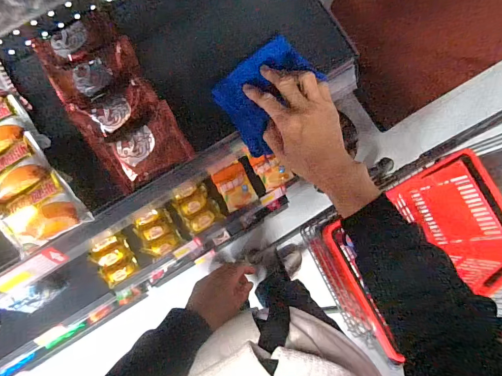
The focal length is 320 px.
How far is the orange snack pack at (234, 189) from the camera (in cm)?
97.2
